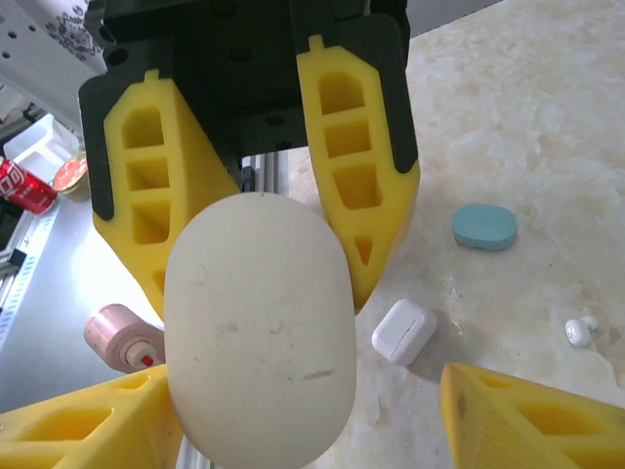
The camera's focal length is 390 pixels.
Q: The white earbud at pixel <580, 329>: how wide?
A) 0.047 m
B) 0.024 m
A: B
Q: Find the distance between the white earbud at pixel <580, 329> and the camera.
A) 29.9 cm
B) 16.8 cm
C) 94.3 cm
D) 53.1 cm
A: A
